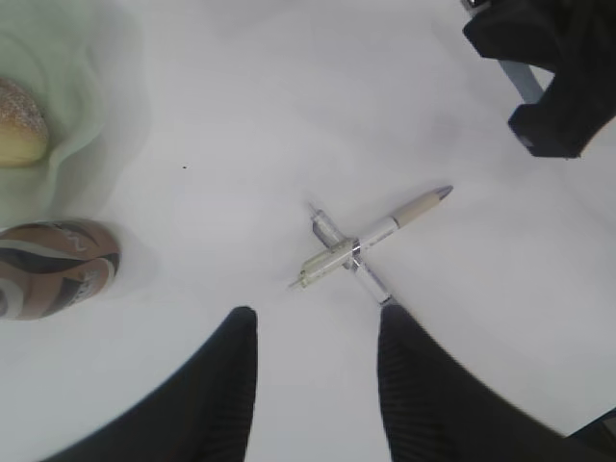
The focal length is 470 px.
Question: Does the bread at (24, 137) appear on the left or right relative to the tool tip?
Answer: Left

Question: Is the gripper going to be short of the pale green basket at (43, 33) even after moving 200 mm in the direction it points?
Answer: Yep

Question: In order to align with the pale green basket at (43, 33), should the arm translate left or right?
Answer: Left

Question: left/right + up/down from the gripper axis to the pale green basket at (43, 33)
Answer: Left by 196 mm; up by 72 mm

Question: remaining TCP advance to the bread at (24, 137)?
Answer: 207 mm

